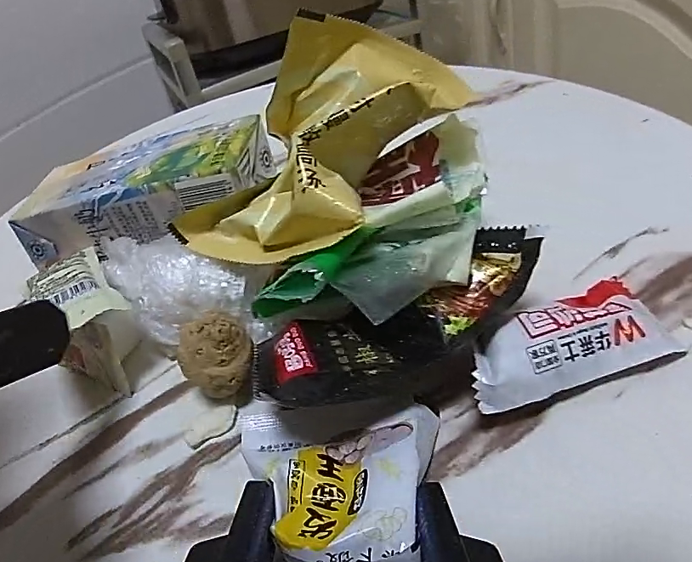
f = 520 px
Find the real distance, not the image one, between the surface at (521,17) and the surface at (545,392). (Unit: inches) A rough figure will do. 30
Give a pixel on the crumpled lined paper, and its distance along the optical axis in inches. not found
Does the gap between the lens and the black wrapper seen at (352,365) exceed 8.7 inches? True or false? false
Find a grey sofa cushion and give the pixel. no grey sofa cushion in this image
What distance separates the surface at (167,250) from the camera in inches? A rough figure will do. 6
